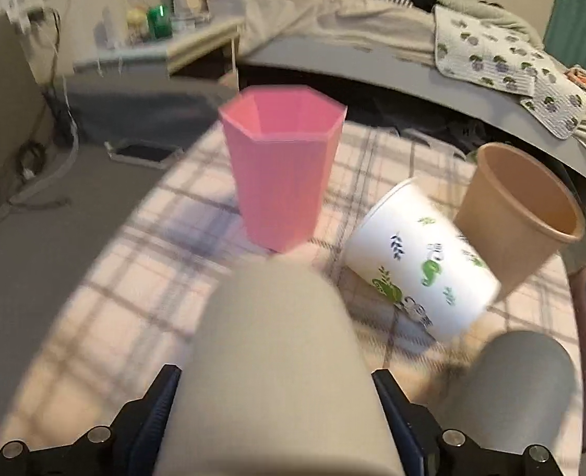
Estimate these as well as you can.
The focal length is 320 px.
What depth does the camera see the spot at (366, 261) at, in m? About 0.175 m.
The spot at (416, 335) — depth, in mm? About 187 mm.
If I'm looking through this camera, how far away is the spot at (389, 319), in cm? About 19.4 cm.
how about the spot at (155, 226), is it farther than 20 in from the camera No.
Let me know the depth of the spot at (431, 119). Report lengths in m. About 1.355 m.
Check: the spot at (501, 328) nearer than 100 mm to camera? No.
